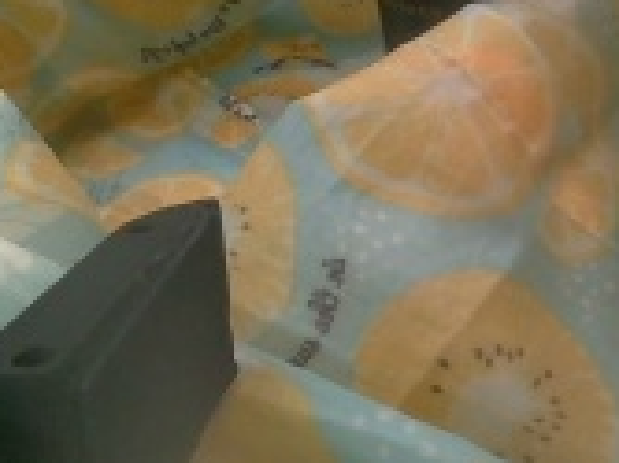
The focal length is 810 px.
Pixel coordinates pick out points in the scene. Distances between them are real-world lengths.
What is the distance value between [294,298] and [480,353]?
1.30 inches

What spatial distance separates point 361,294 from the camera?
0.13 meters

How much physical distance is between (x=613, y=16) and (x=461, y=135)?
0.05 meters

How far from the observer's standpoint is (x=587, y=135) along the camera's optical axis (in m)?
0.14

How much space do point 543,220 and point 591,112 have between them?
2.5cm

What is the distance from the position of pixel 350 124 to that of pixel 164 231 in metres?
0.04

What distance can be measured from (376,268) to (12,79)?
163 mm

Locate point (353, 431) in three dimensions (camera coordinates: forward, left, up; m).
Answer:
(0.092, -0.005, -0.022)

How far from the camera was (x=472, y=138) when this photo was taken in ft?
0.44

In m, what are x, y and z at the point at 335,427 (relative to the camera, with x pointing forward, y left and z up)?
(0.093, -0.003, -0.022)

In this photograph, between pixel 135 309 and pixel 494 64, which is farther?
pixel 494 64

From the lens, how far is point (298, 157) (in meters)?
0.12

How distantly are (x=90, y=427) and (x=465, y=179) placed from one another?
82mm

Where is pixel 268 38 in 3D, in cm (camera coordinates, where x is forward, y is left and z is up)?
(26.3, 1.2, 6.2)

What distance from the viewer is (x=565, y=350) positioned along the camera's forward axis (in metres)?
0.13

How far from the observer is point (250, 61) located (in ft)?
0.87

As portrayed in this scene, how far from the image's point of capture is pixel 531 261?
0.443 feet

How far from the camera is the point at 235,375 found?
0.10 metres

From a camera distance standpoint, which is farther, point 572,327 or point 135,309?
point 572,327

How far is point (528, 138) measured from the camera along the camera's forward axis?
0.14 meters

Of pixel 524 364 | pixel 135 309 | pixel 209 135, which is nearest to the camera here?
pixel 135 309

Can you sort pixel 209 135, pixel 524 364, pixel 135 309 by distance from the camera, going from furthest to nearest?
pixel 209 135
pixel 524 364
pixel 135 309
